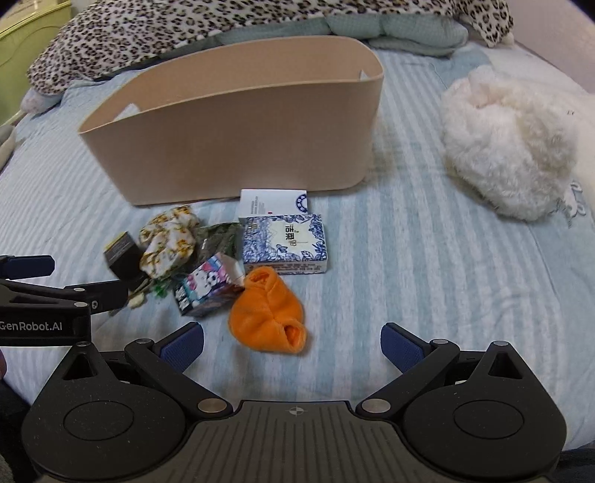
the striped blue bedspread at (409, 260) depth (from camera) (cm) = 21.9
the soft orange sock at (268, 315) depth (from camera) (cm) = 17.9
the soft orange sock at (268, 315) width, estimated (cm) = 5.0
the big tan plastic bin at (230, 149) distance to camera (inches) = 8.2
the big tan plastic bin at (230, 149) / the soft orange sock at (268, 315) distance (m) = 0.133
